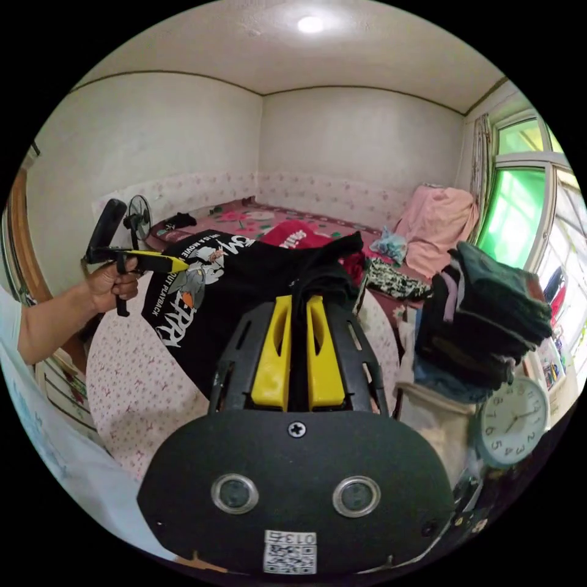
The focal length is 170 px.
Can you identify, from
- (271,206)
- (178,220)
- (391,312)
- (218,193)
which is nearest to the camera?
(391,312)

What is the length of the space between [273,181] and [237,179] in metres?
0.568

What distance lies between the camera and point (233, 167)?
1954 mm

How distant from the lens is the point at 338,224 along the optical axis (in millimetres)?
2032

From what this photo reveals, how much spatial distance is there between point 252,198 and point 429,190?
2532 mm

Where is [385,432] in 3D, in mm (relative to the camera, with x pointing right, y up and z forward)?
(30, -44, 40)

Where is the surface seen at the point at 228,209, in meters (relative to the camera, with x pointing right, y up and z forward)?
(-0.940, 1.272, 2.174)

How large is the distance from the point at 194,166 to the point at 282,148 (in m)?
1.322

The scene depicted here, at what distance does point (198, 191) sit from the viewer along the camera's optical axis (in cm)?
169.6

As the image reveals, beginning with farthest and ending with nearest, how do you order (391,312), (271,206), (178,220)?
1. (271,206)
2. (178,220)
3. (391,312)

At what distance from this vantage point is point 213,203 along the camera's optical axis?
1977 millimetres

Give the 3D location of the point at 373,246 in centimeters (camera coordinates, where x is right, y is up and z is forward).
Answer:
(71.4, 45.6, 137.7)

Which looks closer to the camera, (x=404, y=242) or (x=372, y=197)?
(x=404, y=242)

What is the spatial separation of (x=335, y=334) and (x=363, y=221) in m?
2.423

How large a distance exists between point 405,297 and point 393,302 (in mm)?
79

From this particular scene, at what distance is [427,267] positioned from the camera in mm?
1112

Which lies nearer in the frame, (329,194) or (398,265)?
(398,265)

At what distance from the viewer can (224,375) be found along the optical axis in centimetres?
6.6

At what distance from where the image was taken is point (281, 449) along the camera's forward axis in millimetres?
38

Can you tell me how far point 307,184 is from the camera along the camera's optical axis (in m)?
2.153

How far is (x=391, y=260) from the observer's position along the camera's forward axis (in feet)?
4.100

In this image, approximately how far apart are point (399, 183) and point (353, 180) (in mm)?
589

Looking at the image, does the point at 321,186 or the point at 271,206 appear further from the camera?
the point at 271,206
